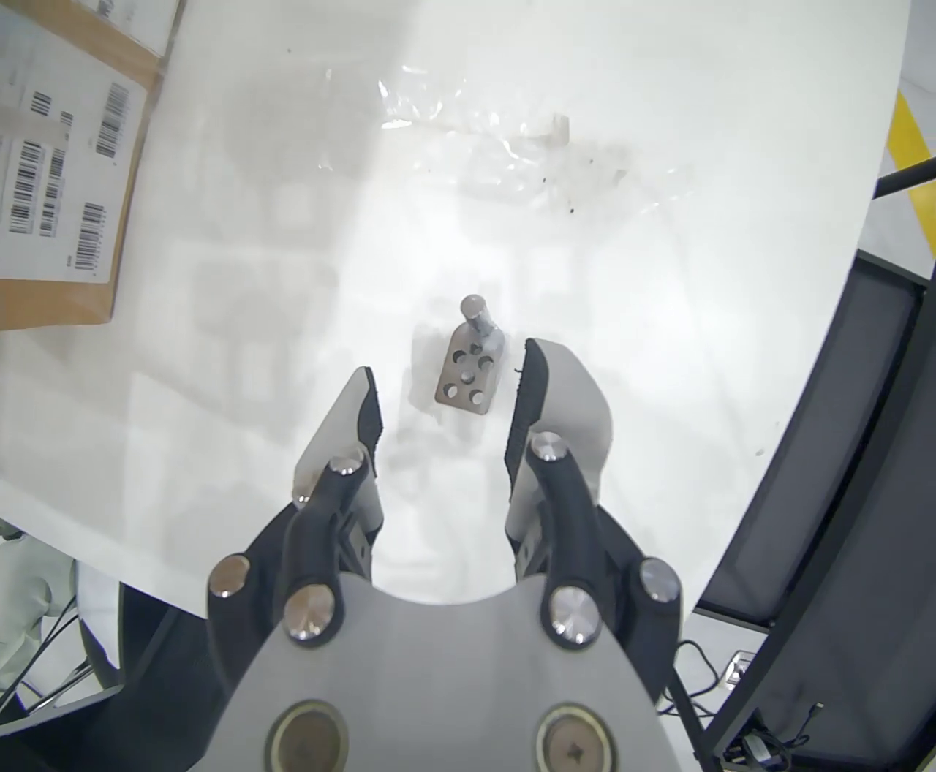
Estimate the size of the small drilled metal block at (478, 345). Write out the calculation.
True size ≈ 4.2 cm
Edges: (460, 408), (488, 312)
Size in pixels = √((488 - 460)² + (408 - 312)²) = 100 px
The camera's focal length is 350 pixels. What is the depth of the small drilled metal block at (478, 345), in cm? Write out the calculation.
Distance from the camera = focal length × true size / size in pixels = 350 × 4.2 / 100 = 14.7 cm
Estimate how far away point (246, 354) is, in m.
0.18
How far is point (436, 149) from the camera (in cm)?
15.2
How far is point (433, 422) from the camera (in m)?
0.17
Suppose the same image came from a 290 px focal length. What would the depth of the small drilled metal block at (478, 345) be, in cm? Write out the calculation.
Distance from the camera = focal length × true size / size in pixels = 290 × 4.2 / 100 = 12.2 cm
